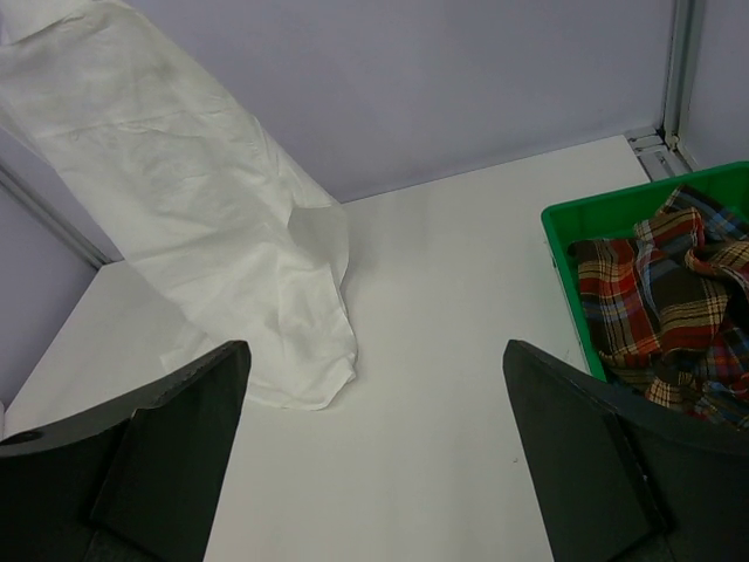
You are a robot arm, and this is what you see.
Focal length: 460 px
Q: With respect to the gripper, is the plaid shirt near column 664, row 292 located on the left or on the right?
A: Hmm, right.
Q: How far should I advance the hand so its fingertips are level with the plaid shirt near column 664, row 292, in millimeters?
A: Approx. 170 millimeters.
